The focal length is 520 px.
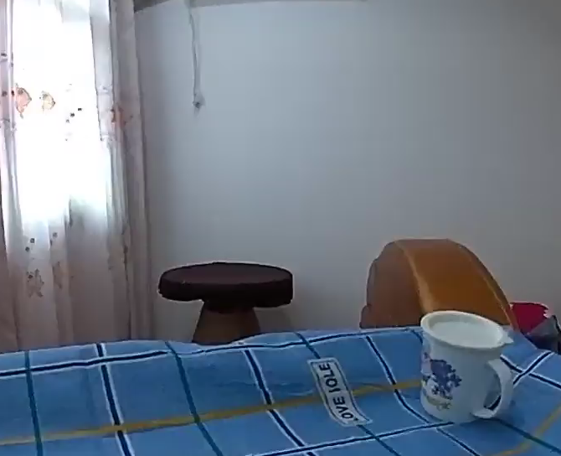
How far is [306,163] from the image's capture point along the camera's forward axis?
2.65 meters

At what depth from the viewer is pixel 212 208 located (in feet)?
8.86

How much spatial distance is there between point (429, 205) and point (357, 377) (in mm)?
2180

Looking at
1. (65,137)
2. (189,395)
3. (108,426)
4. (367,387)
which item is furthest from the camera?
(65,137)

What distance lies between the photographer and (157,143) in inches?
106.34

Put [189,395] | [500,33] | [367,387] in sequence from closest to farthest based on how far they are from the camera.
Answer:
[189,395], [367,387], [500,33]

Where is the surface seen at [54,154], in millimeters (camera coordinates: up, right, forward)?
(329, -869, 1894)

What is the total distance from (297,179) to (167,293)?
929 millimetres

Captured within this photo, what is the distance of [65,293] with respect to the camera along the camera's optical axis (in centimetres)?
188.4

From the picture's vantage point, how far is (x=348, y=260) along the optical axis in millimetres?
2642

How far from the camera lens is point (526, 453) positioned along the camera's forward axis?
0.43m

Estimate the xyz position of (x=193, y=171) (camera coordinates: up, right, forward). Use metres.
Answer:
(0.307, -0.450, 2.703)

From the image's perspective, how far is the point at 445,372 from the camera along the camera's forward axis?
497 millimetres

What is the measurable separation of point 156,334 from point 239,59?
1.56 m

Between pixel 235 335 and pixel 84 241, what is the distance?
778mm

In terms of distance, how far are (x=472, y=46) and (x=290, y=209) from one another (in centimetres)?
137.0

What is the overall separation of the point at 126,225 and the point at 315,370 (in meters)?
2.04

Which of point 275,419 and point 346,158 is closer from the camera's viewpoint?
point 275,419

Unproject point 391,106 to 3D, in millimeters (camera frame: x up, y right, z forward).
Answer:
(646, 585, 2584)

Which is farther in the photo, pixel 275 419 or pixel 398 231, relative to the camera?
pixel 398 231

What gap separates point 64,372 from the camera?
458 mm

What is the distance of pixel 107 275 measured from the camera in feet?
7.16

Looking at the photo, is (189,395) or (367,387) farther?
(367,387)
